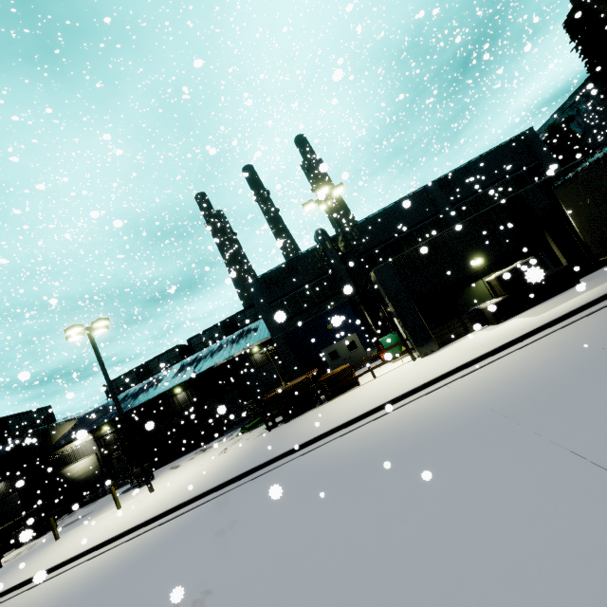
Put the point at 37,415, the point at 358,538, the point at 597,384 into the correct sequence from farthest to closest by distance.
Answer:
the point at 37,415
the point at 597,384
the point at 358,538

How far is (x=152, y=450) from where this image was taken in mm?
27000

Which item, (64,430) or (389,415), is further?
(64,430)

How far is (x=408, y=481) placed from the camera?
5.82 meters

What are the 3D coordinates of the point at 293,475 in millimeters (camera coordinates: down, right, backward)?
(5171, -299, -9117)

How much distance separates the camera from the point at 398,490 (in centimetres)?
568

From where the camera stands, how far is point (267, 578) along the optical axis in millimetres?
5148

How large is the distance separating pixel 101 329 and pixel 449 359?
62.6 ft

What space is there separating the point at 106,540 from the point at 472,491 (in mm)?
13645

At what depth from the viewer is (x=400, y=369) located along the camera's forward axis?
1474cm

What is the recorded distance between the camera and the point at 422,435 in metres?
7.37

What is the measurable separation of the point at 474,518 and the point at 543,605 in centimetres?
139

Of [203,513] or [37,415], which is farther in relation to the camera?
[37,415]

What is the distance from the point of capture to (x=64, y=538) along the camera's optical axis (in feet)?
52.6

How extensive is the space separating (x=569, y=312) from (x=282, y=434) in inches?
473

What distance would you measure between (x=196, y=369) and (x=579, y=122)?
54.9 meters

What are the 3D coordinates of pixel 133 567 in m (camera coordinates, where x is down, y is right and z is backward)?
(7.36, -4.75, -8.46)

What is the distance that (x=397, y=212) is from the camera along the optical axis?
2380cm

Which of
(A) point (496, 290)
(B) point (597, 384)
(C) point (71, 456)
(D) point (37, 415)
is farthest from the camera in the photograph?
(D) point (37, 415)

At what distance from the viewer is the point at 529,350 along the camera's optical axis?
9.34 m

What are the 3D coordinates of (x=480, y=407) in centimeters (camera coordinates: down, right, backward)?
(250, 425, -729)

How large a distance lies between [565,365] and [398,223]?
60.0 ft

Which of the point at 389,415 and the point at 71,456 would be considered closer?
the point at 389,415
